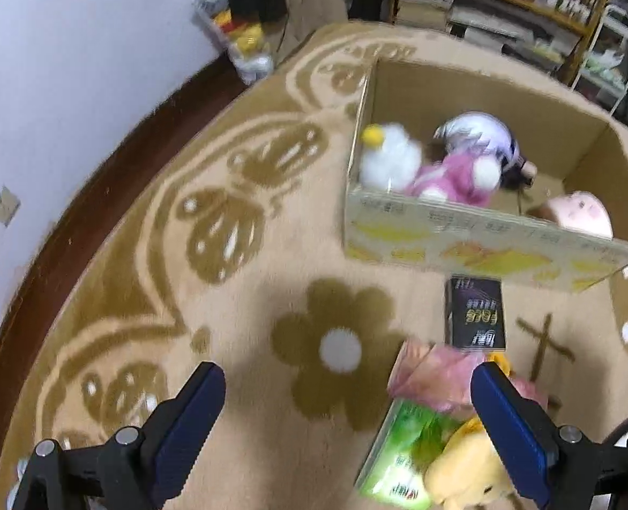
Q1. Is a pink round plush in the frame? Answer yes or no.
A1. yes

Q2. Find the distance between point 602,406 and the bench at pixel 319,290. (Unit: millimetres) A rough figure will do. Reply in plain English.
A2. No bench in view, so I can't say.

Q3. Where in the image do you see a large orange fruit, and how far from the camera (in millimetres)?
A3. This photo doesn't show any large orange fruit.

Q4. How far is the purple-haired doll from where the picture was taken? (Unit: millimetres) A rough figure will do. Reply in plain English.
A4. Roughly 240mm from the viewpoint.

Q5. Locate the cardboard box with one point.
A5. 486,241

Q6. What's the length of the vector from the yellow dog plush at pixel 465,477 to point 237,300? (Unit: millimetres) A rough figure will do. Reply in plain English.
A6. It's about 215mm.

